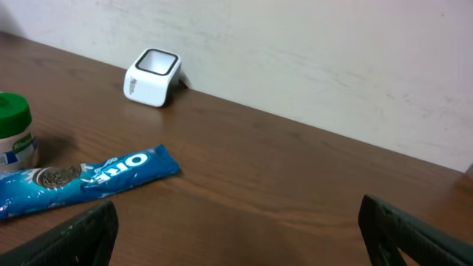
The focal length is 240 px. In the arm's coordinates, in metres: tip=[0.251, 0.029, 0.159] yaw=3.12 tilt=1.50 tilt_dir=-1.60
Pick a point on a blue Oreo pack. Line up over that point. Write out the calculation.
Blue Oreo pack: pixel (37, 189)
Spot straight below the gripper: below the image
Offset right in the image ≈ -0.177 m
Offset up in the image ≈ 0.116 m
Image right, in the arm's axes = (cos(yaw), sin(yaw)) = (cos(3.12), sin(3.12)) = (-1.000, 0.022)
Image up, in the arm's axes = (-sin(yaw), cos(yaw)) = (-0.022, -1.000)
Move = offset right × image right + offset up × image up = -0.177 × (-1.000, 0.022) + 0.116 × (-0.022, -1.000) = (0.174, -0.120) m
New position = tip + move = (0.251, 0.029) + (0.174, -0.120) = (0.425, -0.091) m
Distance to move = √(0.174² + (-0.120)²) = 0.211 m
Already lined up (within 0.02 m)? 0.211 ≥ 0.02, so no
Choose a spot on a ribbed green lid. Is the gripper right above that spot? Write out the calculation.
Ribbed green lid: pixel (15, 115)
Spot straight below the gripper: below the image
Offset right in the image ≈ -0.215 m
Offset up in the image ≈ 0.154 m
Image right, in the arm's axes = (cos(yaw), sin(yaw)) = (cos(3.12), sin(3.12)) = (-1.000, 0.022)
Image up, in the arm's axes = (-sin(yaw), cos(yaw)) = (-0.022, -1.000)
Move = offset right × image right + offset up × image up = -0.215 × (-1.000, 0.022) + 0.154 × (-0.022, -1.000) = (0.212, -0.159) m
New position = tip + move = (0.251, 0.029) + (0.212, -0.159) = (0.463, -0.130) m
Distance to move = √(0.212² + (-0.159)²) = 0.265 m
Lined up (within 0.02 m)? 0.265 ≥ 0.02, so no
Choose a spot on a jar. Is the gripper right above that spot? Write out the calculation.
Jar: pixel (18, 147)
Spot straight below the gripper: below the image
Offset right in the image ≈ -0.214 m
Offset up in the image ≈ 0.148 m
Image right, in the arm's axes = (cos(yaw), sin(yaw)) = (cos(3.12), sin(3.12)) = (-1.000, 0.022)
Image up, in the arm's axes = (-sin(yaw), cos(yaw)) = (-0.022, -1.000)
Move = offset right × image right + offset up × image up = -0.214 × (-1.000, 0.022) + 0.148 × (-0.022, -1.000) = (0.211, -0.153) m
New position = tip + move = (0.251, 0.029) + (0.211, -0.153) = (0.462, -0.124) m
Distance to move = √(0.211² + (-0.153)²) = 0.261 m
Lined up (within 0.02 m)? 0.261 ≥ 0.02, so no
